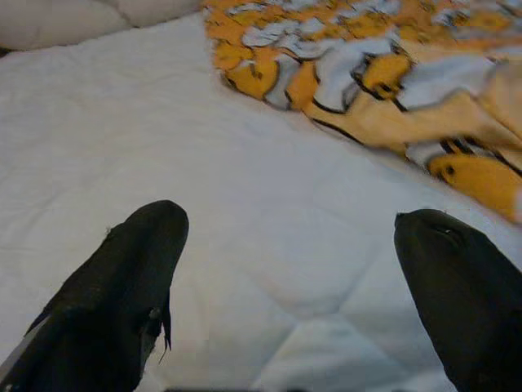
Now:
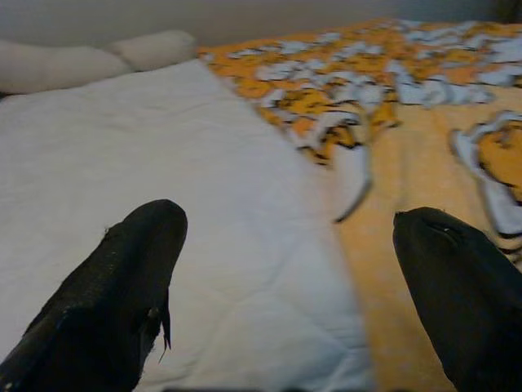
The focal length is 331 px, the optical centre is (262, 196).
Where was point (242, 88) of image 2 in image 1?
[217, 57]
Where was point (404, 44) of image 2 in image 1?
[425, 1]
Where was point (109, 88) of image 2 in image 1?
[99, 48]
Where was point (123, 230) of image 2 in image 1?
on the gripper
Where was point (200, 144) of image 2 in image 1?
[144, 127]
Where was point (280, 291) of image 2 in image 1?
hidden
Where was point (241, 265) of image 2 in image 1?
hidden
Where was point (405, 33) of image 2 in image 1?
out of view
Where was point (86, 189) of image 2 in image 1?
[19, 172]
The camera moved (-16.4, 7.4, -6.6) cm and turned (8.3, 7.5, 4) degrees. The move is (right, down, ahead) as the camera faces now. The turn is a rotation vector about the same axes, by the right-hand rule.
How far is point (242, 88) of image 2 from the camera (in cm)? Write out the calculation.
Same point in image 1: (217, 57)
Lens distortion: small
Without the rotation = (217, 57) rotated by (-8.3, -7.5, -4) degrees = (167, 112)
Disparity in x = 167 - 242 = -75 px
Pixels from centre = 167 - 262 = -95 px
Depth = (focal length · move right - pixels from centre · move ahead) / disparity = (331 · (-16.4) - (-95) · (-6.6)) / (-75) = (-5428.4 - 627) / (-75) = -6055.4 / (-75) = 80.7 cm
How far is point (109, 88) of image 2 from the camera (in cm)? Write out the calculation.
Same point in image 1: (99, 48)
Lens distortion: small
Without the rotation = (99, 48) rotated by (-8.3, -7.5, -4) degrees = (43, 107)
Disparity in x = 43 - 109 = -66 px
Pixels from centre = 43 - 262 = -219 px
Depth = (focal length · move right - pixels from centre · move ahead) / disparity = (331 · (-16.4) - (-219) · (-6.6)) / (-66) = (-5428.4 - 1445.4) / (-66) = -6873.8 / (-66) = 104.1 cm
